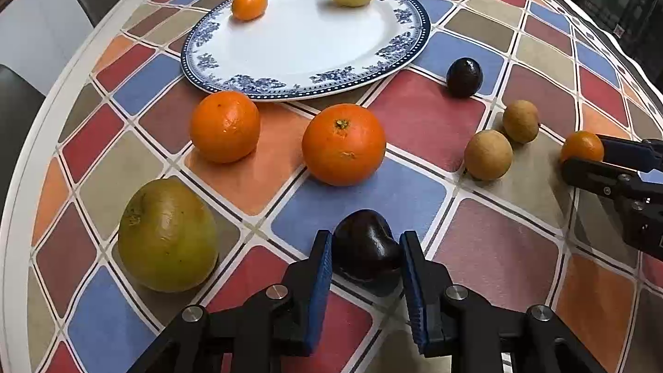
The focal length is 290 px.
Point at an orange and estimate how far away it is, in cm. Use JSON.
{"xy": [344, 141], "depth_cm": 12.4}
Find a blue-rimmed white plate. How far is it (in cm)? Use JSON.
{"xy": [308, 47], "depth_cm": 20.6}
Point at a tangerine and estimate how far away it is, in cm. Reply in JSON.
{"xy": [249, 4], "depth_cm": 21.8}
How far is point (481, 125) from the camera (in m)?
0.17
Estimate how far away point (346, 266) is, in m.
0.11
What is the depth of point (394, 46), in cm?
19.7
